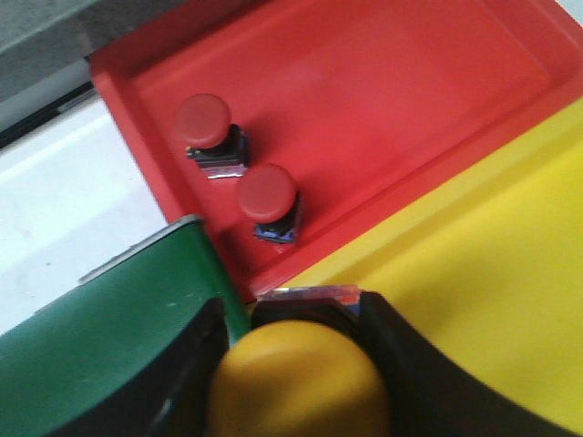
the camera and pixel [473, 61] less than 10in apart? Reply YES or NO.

NO.

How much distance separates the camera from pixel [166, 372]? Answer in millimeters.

79mm.

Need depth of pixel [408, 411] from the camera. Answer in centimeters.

7.3cm.

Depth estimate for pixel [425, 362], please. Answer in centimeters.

8.0cm.

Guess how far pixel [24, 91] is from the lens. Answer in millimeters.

355mm.

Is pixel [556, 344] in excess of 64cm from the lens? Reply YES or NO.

NO.

